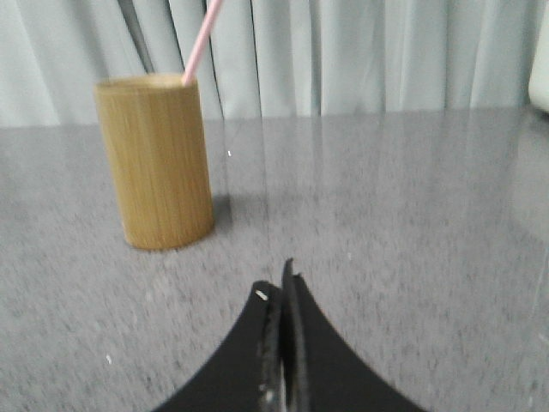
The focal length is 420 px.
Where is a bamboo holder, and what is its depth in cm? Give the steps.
Location: (149, 113)
Endpoints: (111, 167), (206, 155)
Apparent span = √((206 - 111)² + (167 - 155)²) = 96 px
Physical span ≈ 7.6 cm
Depth = focal length · physical span / apparent span = 420 · 7.6 / 96 = 33.2 cm
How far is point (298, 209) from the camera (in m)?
0.414
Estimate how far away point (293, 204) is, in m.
0.425
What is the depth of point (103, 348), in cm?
25.4
